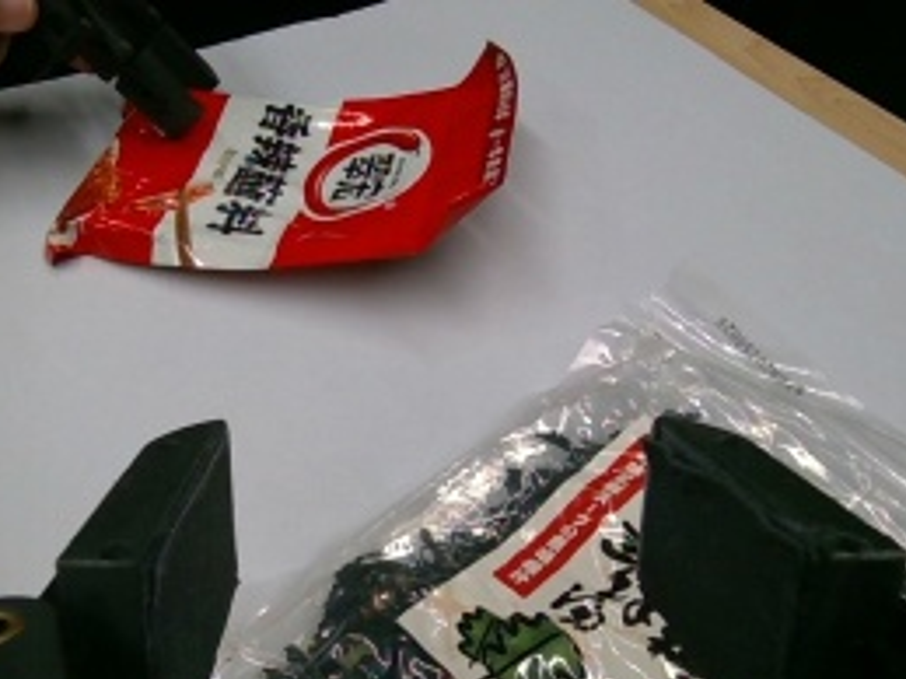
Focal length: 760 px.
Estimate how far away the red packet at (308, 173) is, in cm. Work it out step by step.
Physical size ≈ 21.0 cm
Edge pixels: (62, 215), (510, 139)
Size in pixels = √((510 − 62)² + (215 − 139)²) = 454 px
Distance = focal length × physical size / size in pixels = 760 × 21.0 / 454 = 35.2 cm
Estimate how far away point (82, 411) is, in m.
0.30
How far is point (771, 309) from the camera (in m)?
0.33
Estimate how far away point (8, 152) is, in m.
0.41
